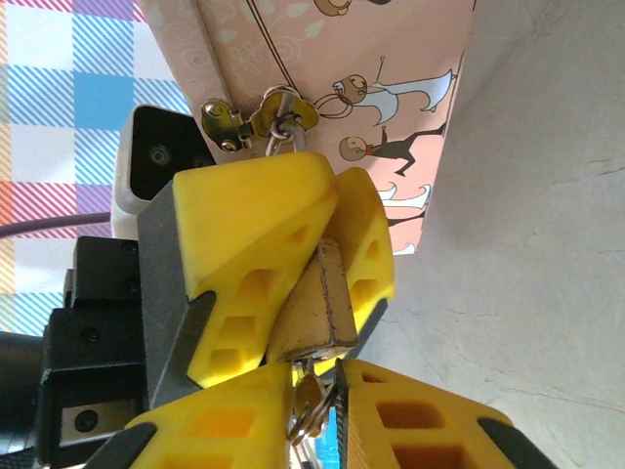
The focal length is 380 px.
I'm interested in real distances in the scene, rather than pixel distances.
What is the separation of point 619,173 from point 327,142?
0.324 feet

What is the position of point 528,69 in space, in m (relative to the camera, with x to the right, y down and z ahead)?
(0.095, -0.072, 0.164)

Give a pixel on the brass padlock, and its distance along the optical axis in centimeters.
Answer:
(313,304), 8.5 centimeters

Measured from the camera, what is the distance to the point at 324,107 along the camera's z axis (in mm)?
119

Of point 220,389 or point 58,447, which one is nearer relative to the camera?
point 220,389

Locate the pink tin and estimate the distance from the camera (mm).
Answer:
(391, 99), 117 mm

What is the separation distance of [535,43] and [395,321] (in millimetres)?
190

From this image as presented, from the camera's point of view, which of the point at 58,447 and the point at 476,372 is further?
the point at 476,372

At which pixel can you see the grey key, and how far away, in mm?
[315, 396], 86 mm

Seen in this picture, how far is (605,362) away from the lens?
132 millimetres

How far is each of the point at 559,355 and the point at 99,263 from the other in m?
0.172

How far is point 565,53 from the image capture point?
147mm

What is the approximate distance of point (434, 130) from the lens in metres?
0.128

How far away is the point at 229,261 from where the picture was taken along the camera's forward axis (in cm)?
7.6

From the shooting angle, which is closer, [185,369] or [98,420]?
[185,369]

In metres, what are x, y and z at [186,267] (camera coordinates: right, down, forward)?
(-0.025, 0.006, 0.079)

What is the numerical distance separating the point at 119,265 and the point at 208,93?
0.063 m

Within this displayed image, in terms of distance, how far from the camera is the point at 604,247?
0.133 meters

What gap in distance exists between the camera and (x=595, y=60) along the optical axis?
0.136m

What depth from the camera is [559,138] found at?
0.150 meters
